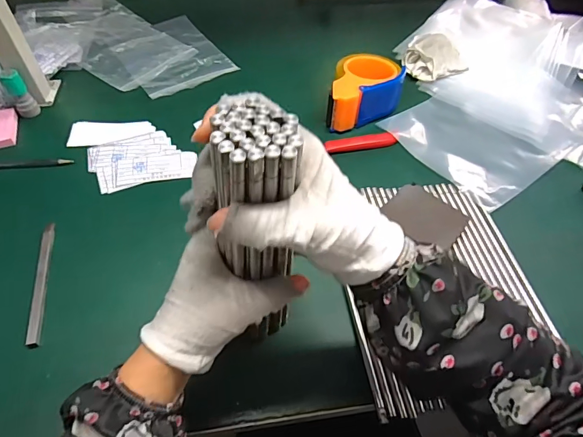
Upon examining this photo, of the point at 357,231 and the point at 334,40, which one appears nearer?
the point at 357,231

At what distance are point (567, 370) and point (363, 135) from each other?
366 millimetres

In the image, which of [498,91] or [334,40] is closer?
[498,91]

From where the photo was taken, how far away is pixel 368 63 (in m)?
0.567

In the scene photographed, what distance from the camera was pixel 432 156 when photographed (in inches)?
20.75

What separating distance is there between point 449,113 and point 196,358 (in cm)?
50.4

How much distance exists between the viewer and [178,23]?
0.703 m

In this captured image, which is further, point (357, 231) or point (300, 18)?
point (300, 18)

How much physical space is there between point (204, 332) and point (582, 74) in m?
0.729

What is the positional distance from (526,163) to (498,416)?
0.395 m

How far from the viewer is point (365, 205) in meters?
0.244

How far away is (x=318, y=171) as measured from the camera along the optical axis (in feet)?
0.730

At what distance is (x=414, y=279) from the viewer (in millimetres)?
240

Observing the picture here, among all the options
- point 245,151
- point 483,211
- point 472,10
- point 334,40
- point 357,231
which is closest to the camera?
point 245,151

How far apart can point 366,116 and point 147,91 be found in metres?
0.327

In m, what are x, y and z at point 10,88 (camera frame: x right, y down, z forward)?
(-0.363, -0.171, 0.518)

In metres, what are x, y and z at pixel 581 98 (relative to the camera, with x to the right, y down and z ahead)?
(0.463, -0.192, 0.607)

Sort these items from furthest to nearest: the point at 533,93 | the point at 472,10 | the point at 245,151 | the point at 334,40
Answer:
1. the point at 334,40
2. the point at 472,10
3. the point at 533,93
4. the point at 245,151

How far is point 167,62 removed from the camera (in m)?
0.628

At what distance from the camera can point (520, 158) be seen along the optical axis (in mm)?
533

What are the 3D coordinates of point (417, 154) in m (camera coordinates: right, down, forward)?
(0.172, -0.088, 0.530)

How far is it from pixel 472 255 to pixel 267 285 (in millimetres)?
267

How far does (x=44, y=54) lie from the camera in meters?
0.598
